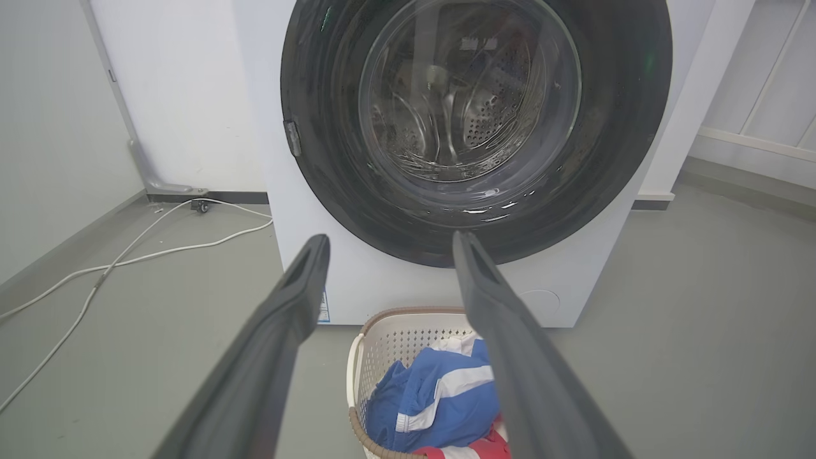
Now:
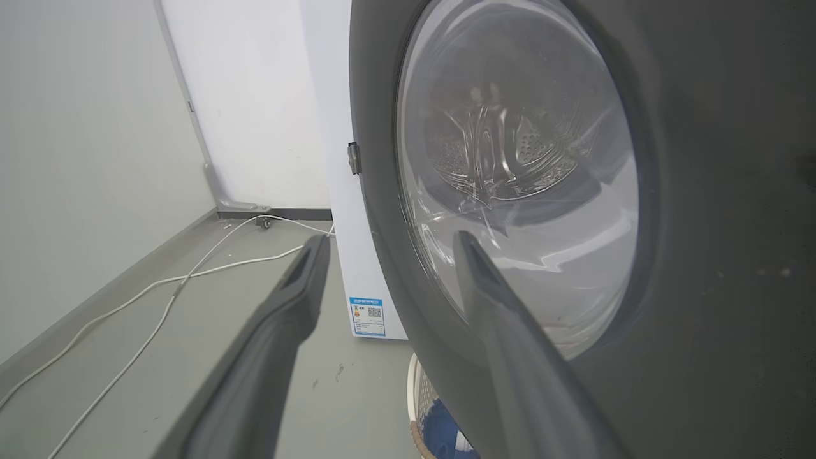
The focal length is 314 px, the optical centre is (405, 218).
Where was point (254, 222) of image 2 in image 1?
[188, 205]
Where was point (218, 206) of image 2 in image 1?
[147, 188]
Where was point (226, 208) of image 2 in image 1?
[157, 191]
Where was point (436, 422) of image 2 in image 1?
[378, 406]
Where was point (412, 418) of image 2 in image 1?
[350, 404]
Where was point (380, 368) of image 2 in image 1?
[324, 355]
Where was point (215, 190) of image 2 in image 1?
[143, 171]
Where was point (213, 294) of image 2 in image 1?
[141, 285]
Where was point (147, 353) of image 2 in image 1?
[64, 351]
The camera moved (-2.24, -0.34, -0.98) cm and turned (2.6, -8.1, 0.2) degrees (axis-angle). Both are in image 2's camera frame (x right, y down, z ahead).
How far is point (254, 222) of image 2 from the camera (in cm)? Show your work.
Match in image 1: (188, 205)
Lens distortion: small
Without the rotation = (188, 205) rotated by (-2.6, 8.1, -0.2) degrees = (248, 220)
Disparity in x = 248 - 254 = -6 px, too small to triangulate
Depth by eye: about 126.6 cm
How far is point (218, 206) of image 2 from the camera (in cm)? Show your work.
Match in image 1: (147, 188)
Lens distortion: small
Without the rotation = (147, 188) rotated by (-2.6, 8.1, -0.2) degrees = (215, 205)
Disparity in x = 215 - 218 = -3 px, too small to triangulate
Depth by eye: about 123.6 cm
